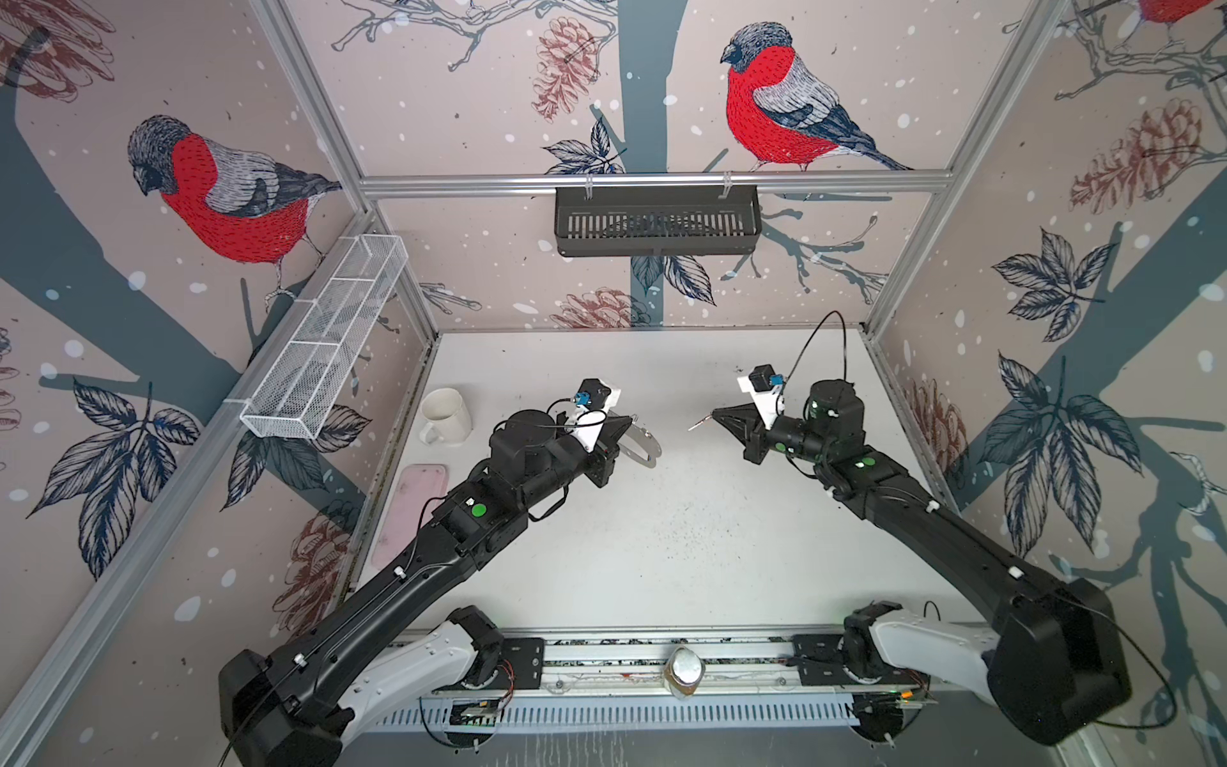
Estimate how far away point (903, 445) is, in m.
1.02
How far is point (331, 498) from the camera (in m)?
0.90
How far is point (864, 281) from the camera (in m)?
1.18
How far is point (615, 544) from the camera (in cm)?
88.2
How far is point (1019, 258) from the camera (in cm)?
78.9
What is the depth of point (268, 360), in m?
0.70
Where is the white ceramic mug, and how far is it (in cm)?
(447, 417), 94.0 cm
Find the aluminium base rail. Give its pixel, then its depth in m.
(576, 664), 0.759 m
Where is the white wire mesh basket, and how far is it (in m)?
(331, 325), 0.829 m
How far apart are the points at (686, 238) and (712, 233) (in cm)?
6.2
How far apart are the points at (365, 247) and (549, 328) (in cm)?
48.9
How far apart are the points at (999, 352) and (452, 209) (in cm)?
112.9
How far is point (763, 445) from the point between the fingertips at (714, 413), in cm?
10.4
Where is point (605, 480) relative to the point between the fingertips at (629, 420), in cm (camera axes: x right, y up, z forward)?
-3.3, -7.3, -7.0
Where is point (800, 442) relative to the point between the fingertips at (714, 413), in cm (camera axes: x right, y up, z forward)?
10.9, -3.3, -9.6
